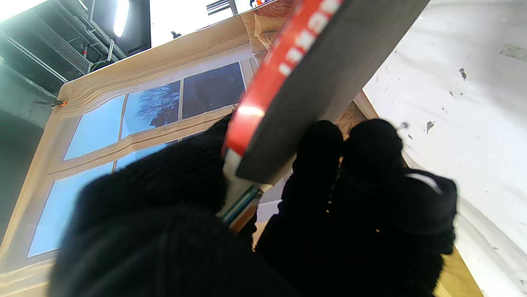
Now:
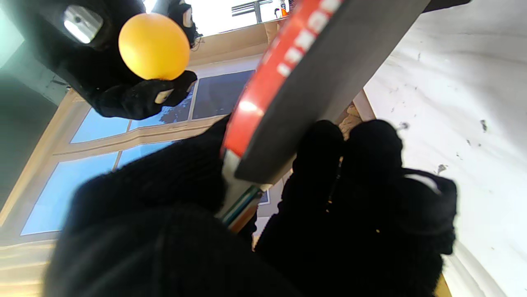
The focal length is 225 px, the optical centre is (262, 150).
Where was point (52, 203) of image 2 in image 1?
[54, 221]
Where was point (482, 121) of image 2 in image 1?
[461, 69]
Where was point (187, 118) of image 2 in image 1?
[177, 119]
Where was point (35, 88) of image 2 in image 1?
[18, 114]
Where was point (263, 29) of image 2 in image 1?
[240, 21]
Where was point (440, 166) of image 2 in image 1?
[428, 123]
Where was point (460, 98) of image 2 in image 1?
[438, 52]
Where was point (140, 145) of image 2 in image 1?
[134, 152]
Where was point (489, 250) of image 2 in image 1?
[484, 193]
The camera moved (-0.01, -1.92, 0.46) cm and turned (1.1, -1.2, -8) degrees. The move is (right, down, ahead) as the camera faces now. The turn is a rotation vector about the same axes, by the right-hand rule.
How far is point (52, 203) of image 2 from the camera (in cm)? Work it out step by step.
In image 1: (54, 221)
Lens distortion: small
Corrected for the turn = (54, 221) rotated by (-1.1, 1.2, 8) degrees = (54, 195)
Parallax in y = 195 - 203 = -8 px, too small to triangulate
Estimated depth ~ 59.2 cm
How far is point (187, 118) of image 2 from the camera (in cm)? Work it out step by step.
In image 1: (177, 119)
Lens distortion: small
Corrected for the turn = (177, 119) rotated by (-1.1, 1.2, 8) degrees = (187, 113)
Parallax in y = 113 - 118 = -5 px, too small to triangulate
Estimated depth ~ 70.0 cm
